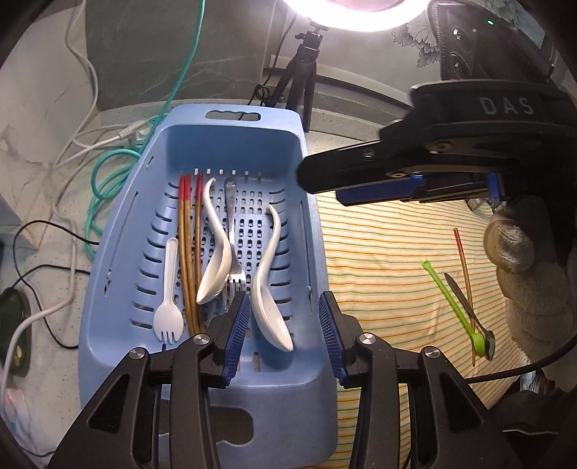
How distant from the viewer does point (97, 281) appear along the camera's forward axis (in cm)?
11.9

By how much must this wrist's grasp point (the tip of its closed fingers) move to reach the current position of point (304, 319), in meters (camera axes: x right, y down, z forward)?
(0.016, 0.029, 0.041)

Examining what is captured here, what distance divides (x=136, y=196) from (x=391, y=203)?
1.038ft

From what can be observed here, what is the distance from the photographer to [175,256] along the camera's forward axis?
0.214m

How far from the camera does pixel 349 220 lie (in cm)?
25.4

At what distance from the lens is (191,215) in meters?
0.245

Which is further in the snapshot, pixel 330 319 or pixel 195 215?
pixel 195 215

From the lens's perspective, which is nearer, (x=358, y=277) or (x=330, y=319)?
(x=330, y=319)

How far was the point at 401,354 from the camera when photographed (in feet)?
0.226

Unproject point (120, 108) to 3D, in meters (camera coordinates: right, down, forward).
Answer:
(-0.336, -0.270, 0.299)

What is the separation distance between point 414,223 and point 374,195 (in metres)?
0.192

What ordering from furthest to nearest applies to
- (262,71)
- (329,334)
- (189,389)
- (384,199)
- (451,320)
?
(262,71) → (451,320) → (384,199) → (329,334) → (189,389)

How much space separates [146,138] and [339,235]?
307 millimetres

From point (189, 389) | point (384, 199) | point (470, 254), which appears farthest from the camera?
point (470, 254)

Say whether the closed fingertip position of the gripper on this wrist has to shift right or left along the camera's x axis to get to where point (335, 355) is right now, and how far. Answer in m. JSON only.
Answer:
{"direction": "right", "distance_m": 0.020}

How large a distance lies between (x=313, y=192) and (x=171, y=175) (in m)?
0.232

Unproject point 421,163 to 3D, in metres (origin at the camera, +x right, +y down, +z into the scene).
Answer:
(0.050, -0.028, 0.067)

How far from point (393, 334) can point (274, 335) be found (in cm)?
12.1

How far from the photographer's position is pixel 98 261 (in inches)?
4.90

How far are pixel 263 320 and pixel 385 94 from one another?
1.699ft

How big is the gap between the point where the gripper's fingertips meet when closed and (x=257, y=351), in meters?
0.091

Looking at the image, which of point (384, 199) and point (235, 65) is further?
point (235, 65)

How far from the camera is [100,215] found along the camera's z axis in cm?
22.7

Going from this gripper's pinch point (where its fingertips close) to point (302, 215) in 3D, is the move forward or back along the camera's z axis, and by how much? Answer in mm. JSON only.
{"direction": "forward", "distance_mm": 71}

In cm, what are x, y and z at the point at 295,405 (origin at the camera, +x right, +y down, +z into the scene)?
(0.7, 10.1, 10.8)

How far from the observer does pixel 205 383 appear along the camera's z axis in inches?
2.43

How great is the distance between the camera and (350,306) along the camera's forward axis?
7.70 inches
